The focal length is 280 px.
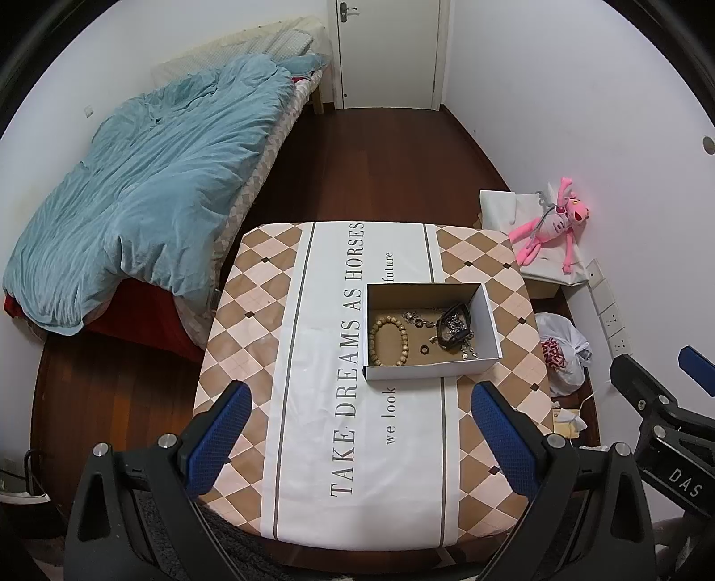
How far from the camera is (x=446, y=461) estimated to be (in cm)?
31.9

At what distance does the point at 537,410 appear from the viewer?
34.2cm

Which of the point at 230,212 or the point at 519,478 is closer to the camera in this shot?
the point at 519,478

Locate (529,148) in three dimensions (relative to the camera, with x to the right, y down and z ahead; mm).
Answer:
(780, -713, 929)

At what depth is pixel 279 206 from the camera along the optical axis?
1.27 meters

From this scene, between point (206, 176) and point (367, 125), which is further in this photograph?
point (367, 125)

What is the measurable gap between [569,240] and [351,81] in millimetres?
2083

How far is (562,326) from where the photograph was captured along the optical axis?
730 millimetres

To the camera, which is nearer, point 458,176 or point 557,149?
point 557,149

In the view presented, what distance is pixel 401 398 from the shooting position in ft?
1.21

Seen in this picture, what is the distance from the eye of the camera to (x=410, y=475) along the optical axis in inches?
12.28

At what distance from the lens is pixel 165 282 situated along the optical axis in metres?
0.41

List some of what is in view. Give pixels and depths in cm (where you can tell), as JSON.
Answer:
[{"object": "black strap bracelet", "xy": [452, 331]}, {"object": "white plastic bag", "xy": [561, 351], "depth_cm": 64.3}, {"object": "checked cloth", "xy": [250, 322], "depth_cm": 43.6}, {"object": "open cardboard box", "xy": [488, 313], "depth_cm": 35.5}, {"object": "small ring", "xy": [423, 350]}, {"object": "pink plush toy", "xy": [552, 226], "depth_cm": 76.3}]

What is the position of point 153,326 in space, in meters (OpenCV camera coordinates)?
(-0.525, 0.056, 0.553)

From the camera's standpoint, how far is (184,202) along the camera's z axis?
424mm

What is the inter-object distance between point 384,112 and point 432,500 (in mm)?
2500

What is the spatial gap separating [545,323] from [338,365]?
77.0cm

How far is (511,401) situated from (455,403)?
0.10 meters
